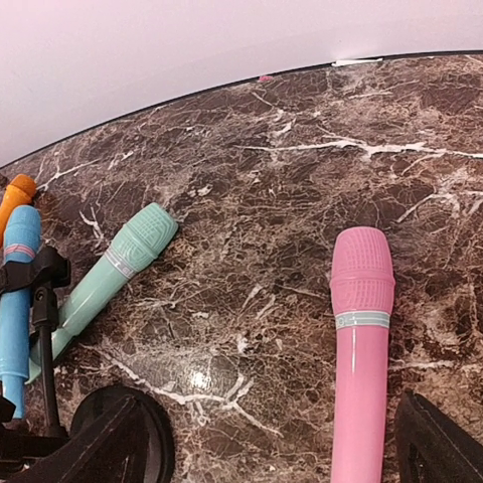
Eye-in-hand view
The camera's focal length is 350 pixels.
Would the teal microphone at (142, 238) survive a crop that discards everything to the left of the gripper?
No
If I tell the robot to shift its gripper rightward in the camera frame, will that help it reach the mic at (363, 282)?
Yes
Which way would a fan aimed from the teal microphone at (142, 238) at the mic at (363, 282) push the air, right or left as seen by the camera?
Right
